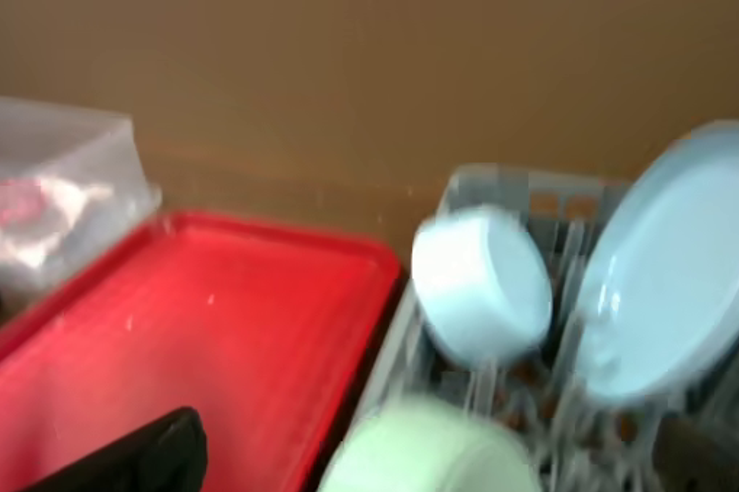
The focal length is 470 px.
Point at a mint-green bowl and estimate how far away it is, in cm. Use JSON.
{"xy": [429, 468], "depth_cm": 17.7}
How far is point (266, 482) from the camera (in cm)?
30.5
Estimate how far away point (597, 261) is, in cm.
39.0
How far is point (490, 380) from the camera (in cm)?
29.8
